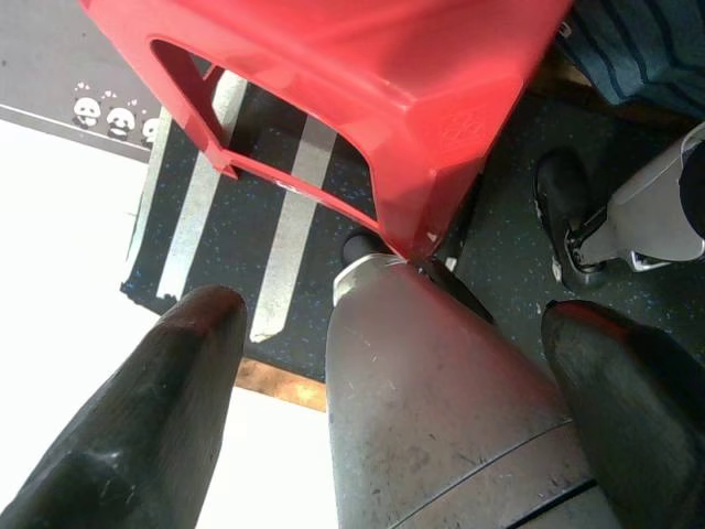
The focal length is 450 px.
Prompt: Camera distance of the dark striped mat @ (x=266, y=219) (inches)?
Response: 25.5 inches.

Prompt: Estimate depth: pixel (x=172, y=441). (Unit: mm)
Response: 61 millimetres.

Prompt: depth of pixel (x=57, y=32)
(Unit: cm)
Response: 72.3 centimetres.

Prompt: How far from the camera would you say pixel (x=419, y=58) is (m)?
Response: 0.209 metres.

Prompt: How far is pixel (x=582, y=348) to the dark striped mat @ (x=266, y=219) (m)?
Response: 0.596 metres.

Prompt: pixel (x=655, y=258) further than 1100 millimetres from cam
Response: No.

